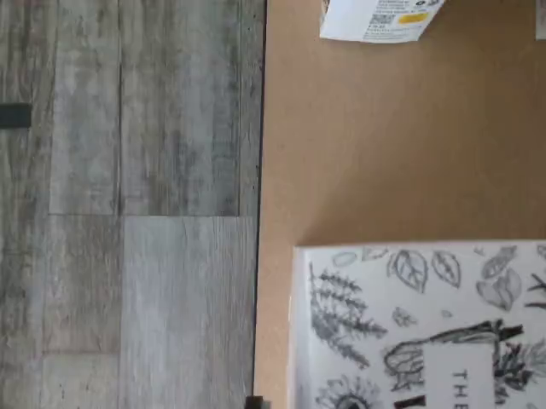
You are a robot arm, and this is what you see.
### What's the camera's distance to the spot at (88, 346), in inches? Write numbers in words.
fourteen inches

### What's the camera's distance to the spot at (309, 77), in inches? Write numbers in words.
twelve inches

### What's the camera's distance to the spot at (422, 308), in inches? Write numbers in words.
four inches

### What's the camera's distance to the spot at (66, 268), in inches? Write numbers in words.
fourteen inches

